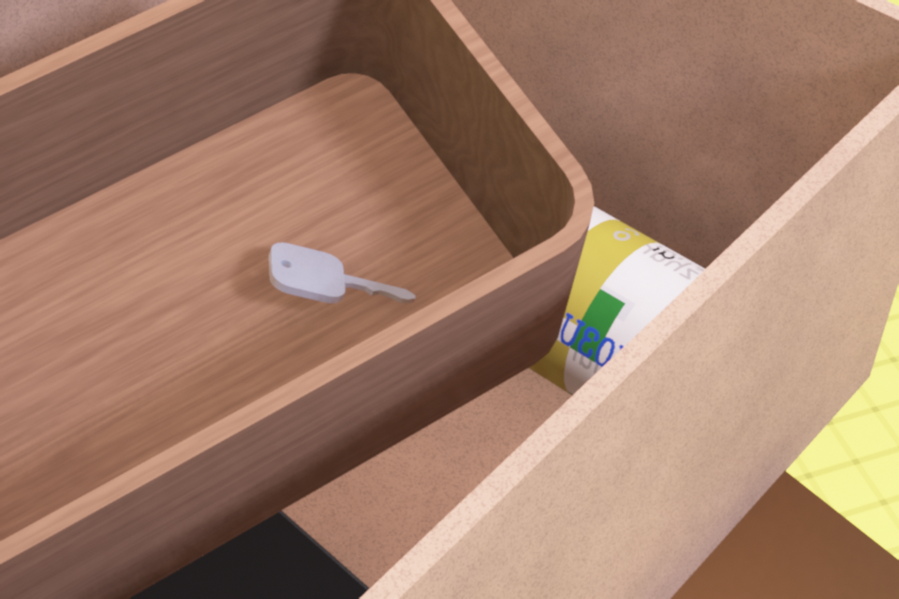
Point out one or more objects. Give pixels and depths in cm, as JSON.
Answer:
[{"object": "key", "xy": [321, 276], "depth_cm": 55.9}]

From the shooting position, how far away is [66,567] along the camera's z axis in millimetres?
471

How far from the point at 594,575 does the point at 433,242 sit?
133 millimetres

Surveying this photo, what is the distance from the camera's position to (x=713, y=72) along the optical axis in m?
0.64

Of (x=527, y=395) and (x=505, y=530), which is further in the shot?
(x=527, y=395)

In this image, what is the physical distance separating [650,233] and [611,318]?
105 mm

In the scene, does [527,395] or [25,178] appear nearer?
[25,178]

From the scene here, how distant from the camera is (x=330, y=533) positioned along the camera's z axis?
61.8 cm

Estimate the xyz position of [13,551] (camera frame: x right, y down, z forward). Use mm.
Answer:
(-115, 67, 444)

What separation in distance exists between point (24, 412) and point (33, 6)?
16.9 centimetres

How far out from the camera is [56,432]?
0.54 metres

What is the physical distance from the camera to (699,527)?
0.59 metres

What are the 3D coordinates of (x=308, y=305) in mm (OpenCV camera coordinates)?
(-48, 2, 568)

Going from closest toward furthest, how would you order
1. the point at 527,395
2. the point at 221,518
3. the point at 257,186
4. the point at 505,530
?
the point at 505,530, the point at 221,518, the point at 257,186, the point at 527,395

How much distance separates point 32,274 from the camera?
56.7cm

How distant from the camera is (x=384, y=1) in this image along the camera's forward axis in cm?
56.9

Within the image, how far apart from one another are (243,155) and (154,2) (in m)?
0.12

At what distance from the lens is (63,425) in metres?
0.54
